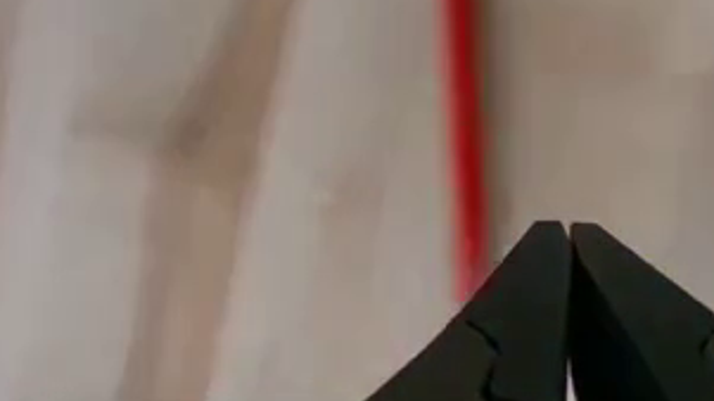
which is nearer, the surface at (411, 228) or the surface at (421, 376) surface at (421, 376)
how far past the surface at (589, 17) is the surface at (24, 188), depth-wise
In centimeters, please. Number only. 3.4
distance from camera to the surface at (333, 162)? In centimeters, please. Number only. 17.1
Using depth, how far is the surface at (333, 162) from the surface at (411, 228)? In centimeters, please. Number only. 2.2
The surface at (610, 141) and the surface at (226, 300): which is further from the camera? surface at (226, 300)
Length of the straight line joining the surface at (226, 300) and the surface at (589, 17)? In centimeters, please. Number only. 10.2
